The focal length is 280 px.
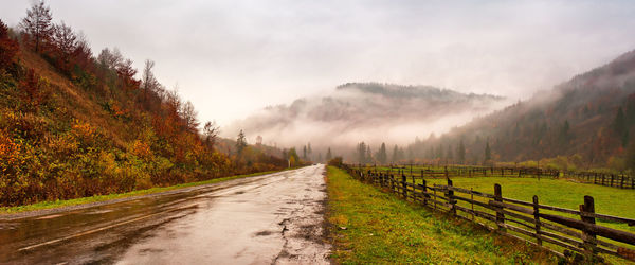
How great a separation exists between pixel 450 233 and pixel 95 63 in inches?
2630

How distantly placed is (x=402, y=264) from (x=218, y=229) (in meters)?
6.36

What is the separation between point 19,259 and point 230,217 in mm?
6553

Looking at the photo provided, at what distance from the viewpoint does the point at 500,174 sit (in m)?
72.0

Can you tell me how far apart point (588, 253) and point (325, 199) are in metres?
13.9

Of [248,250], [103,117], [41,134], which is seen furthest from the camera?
[103,117]

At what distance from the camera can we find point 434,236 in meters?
10.3

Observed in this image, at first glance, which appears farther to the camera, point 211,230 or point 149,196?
point 149,196

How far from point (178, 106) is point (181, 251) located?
179 ft

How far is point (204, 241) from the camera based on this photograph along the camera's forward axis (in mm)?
8469

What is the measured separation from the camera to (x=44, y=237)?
324 inches

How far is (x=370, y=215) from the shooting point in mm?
13680

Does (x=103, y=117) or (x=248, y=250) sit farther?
(x=103, y=117)

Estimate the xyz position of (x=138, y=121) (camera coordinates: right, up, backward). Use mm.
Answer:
(-28551, 1769, -45125)

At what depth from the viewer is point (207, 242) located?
8367mm

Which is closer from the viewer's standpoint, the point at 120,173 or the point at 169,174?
the point at 120,173

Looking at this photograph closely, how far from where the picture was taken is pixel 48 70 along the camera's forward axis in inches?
1528

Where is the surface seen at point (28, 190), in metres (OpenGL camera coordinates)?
(-17.18, -3.42, -16.83)

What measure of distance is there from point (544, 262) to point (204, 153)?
48.8 meters

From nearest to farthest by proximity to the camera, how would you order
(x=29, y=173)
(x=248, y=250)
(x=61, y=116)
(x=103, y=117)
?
(x=248, y=250) → (x=29, y=173) → (x=61, y=116) → (x=103, y=117)

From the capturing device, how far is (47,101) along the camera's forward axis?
98.0 feet

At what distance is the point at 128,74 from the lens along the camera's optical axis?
53531 mm

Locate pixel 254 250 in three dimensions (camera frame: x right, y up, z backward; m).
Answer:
(-1.72, -3.23, -7.76)
